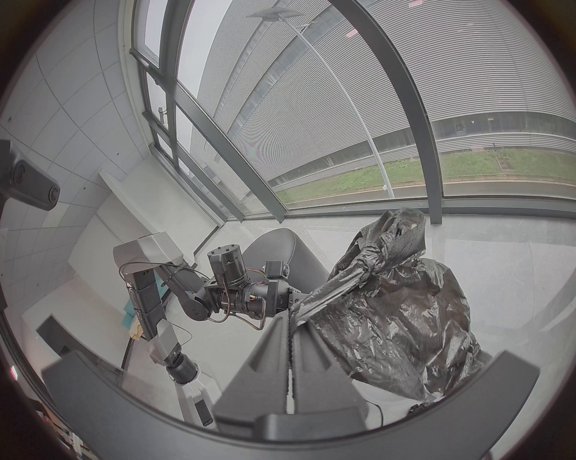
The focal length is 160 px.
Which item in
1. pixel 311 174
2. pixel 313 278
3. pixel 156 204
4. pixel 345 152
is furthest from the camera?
pixel 156 204

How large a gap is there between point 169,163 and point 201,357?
12.389ft

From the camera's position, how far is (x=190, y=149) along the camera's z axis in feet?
6.383

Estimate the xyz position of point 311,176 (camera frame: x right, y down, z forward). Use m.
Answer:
(0.169, -0.393, 1.093)

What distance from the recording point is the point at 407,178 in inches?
25.95

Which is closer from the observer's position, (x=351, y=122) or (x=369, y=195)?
(x=351, y=122)

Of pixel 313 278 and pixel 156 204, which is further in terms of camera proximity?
pixel 156 204

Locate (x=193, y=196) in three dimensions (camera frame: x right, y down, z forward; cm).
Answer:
(-226.3, -81.2, 333.3)

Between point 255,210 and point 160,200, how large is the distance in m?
2.579

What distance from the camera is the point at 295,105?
27.92 inches

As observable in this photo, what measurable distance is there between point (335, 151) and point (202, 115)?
1229 mm

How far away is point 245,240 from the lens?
2030 millimetres

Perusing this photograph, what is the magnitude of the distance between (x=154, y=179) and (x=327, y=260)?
4.071 m

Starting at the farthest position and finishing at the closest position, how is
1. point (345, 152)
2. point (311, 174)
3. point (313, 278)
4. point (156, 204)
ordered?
1. point (156, 204)
2. point (311, 174)
3. point (345, 152)
4. point (313, 278)

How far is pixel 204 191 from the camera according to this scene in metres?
3.198

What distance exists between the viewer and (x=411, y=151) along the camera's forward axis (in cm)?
54.5

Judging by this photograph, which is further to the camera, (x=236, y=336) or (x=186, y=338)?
(x=186, y=338)

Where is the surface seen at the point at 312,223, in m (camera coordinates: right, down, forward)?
(0.205, -0.060, 1.326)

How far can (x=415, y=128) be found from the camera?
0.403 m

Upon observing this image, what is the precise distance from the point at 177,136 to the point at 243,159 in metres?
1.618

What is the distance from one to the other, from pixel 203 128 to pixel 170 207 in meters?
2.787

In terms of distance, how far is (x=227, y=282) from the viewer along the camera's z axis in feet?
0.763

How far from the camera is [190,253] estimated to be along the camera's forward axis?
3307 mm
